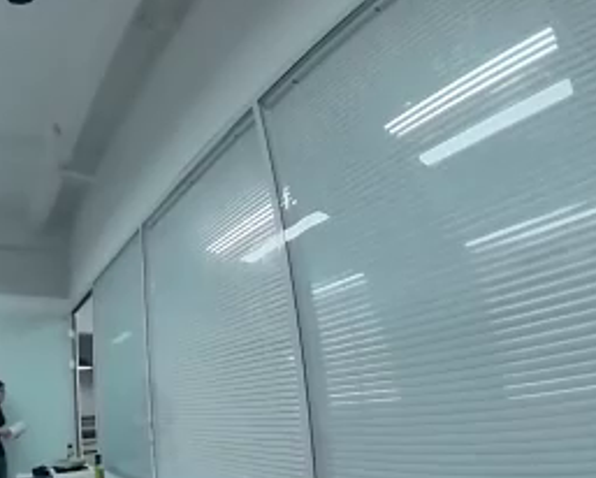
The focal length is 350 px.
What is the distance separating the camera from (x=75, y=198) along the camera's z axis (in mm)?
3170

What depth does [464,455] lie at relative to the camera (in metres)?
0.667

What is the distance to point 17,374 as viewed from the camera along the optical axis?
7.852ft

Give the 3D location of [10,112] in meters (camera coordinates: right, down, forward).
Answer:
(-1.970, -1.061, 2.023)

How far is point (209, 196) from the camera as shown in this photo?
152.4 centimetres

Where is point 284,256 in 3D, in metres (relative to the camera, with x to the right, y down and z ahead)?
(-0.043, 0.054, 1.143)

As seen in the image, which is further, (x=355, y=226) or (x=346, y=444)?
(x=355, y=226)

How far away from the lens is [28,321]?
271.2cm

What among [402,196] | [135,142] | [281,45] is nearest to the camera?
[402,196]

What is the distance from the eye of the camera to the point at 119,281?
2.129 metres

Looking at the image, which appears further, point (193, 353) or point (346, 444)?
point (193, 353)

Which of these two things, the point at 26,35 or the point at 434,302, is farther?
the point at 26,35

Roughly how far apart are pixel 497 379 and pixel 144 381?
164.0cm

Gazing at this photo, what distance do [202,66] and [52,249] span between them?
2800 millimetres

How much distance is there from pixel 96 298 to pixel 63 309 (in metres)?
1.011

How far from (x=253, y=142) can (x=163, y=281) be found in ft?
2.711

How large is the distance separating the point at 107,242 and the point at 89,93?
1.073 m

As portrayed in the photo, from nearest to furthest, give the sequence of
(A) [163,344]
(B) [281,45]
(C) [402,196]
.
(C) [402,196]
(B) [281,45]
(A) [163,344]

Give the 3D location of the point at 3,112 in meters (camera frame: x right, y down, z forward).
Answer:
(-2.012, -1.065, 1.994)

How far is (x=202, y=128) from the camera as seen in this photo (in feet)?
5.441

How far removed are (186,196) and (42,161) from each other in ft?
6.266

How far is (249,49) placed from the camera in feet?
4.929

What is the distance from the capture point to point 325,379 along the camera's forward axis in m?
0.946
